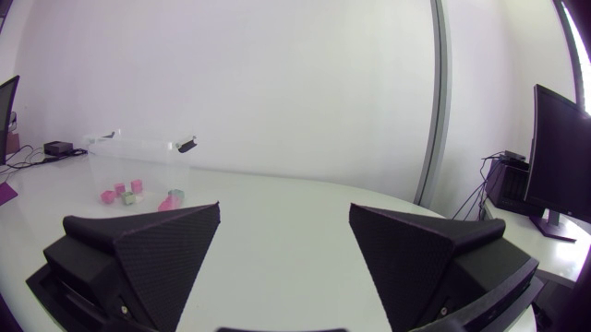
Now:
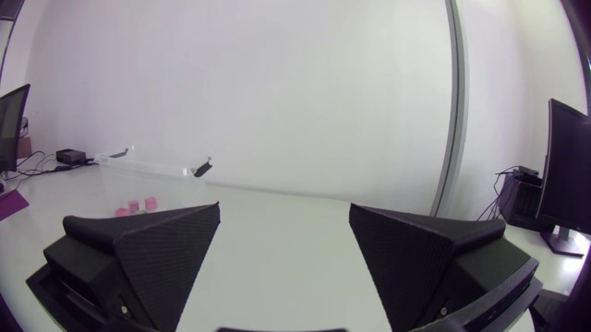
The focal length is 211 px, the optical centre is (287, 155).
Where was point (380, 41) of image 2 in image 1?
[364, 29]
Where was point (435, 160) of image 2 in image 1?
[419, 146]
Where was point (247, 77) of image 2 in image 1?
[232, 62]
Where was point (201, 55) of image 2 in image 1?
[188, 42]
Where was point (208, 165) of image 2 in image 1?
[192, 143]
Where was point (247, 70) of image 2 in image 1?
[232, 56]
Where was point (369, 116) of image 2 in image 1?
[352, 101]
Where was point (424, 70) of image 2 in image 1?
[407, 58]
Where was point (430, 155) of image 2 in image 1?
[414, 140]
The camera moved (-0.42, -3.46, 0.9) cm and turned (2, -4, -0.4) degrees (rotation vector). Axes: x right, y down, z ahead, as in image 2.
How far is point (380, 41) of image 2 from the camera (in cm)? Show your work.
Same point in image 1: (364, 29)
Lens distortion: too large to triangulate
Depth ~ 69.8 cm
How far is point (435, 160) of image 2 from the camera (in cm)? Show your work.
Same point in image 1: (419, 146)
Lens distortion: too large to triangulate
Depth ~ 77.7 cm
